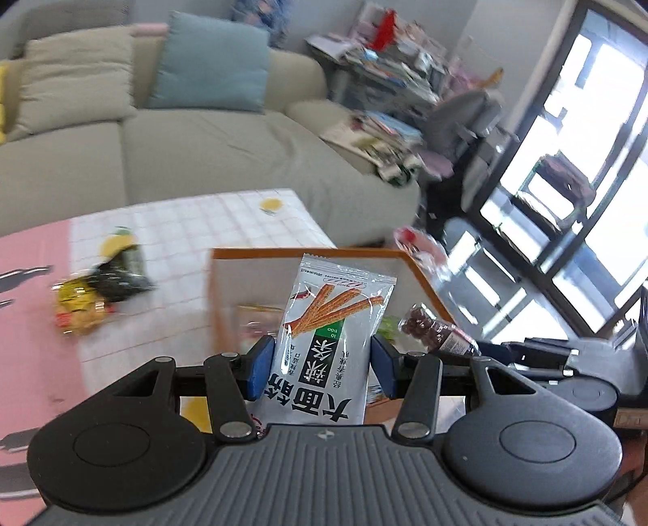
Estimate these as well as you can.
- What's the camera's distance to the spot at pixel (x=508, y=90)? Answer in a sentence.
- The spot at pixel (x=508, y=90) appears at a camera distance of 1.56 m.
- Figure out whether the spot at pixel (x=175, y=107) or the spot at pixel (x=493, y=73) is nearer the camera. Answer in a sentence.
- Of the spot at pixel (x=493, y=73) and the spot at pixel (x=175, y=107), the shallower in depth is the spot at pixel (x=175, y=107).
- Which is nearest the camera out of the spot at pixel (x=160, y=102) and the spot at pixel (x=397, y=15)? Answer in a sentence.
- In this photo, of the spot at pixel (x=160, y=102) and the spot at pixel (x=397, y=15), the one closer to the camera is the spot at pixel (x=160, y=102).
